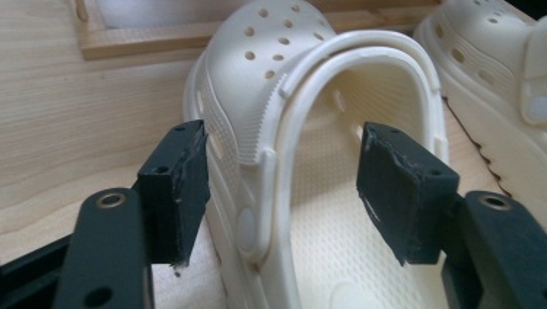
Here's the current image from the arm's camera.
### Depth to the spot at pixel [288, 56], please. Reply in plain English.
The spot at pixel [288, 56] has a depth from the camera of 6.7 in.

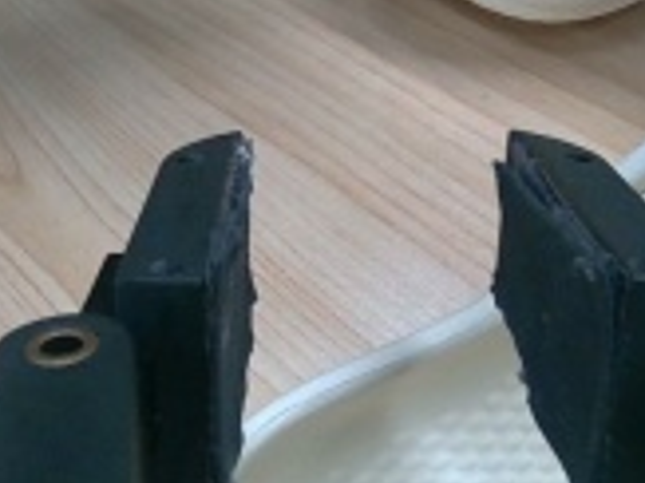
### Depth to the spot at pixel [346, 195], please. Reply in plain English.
The spot at pixel [346, 195] has a depth from the camera of 8.7 in.

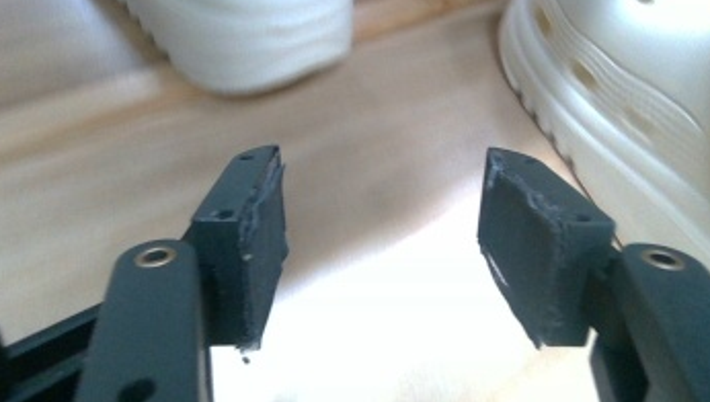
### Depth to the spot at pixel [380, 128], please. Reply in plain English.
The spot at pixel [380, 128] has a depth from the camera of 8.2 in.

